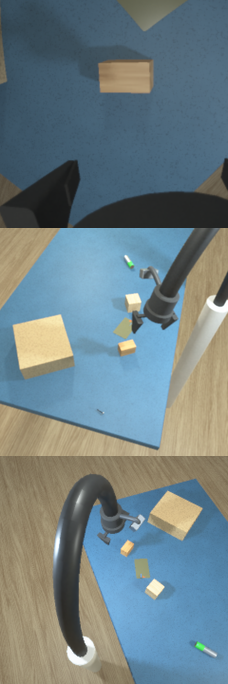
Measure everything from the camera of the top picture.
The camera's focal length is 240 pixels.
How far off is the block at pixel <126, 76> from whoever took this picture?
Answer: Roughly 232 millimeters
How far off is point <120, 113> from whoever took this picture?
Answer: Roughly 284 millimeters
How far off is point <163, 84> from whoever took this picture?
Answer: Roughly 259 millimeters
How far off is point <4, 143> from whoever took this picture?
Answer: Roughly 351 millimeters
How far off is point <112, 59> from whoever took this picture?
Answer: Roughly 265 millimeters
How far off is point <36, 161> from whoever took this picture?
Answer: Roughly 345 millimeters
